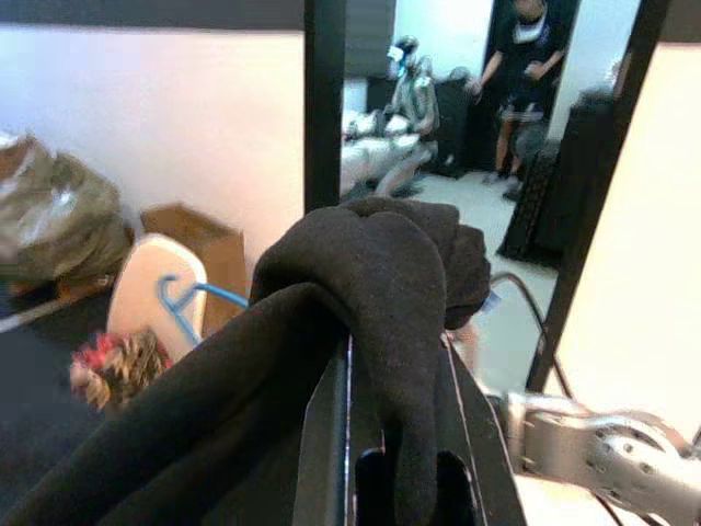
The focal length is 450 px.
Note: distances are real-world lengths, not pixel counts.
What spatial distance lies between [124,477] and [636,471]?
0.281 metres

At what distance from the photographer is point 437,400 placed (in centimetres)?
6.9

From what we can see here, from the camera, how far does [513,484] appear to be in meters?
0.061

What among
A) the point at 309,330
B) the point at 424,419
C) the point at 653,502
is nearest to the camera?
the point at 424,419

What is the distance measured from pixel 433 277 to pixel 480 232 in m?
0.038

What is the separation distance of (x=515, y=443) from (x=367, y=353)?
0.877 ft

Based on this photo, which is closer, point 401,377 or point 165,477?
point 401,377

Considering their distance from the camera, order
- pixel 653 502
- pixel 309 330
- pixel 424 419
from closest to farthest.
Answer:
pixel 424 419
pixel 309 330
pixel 653 502

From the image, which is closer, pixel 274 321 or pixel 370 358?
pixel 370 358

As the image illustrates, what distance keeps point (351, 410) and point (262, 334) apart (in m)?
0.035

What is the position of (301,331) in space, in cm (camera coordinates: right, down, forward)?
(-1.1, 1.6, 9.5)

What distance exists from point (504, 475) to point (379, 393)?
0.066ft

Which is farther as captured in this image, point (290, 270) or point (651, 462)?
point (651, 462)

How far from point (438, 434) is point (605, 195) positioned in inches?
41.79

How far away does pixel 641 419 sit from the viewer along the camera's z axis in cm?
27.2

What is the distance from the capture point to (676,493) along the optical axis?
244 millimetres

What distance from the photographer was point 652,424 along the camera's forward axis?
0.876 feet

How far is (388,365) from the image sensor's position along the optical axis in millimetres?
68

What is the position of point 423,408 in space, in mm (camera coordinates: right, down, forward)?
(10, 22, 65)

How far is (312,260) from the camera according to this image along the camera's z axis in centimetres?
9.2

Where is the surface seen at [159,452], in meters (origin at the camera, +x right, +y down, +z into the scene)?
(-0.041, 0.042, 0.095)

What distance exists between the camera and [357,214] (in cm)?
10.2

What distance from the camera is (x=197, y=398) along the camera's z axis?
9.5cm
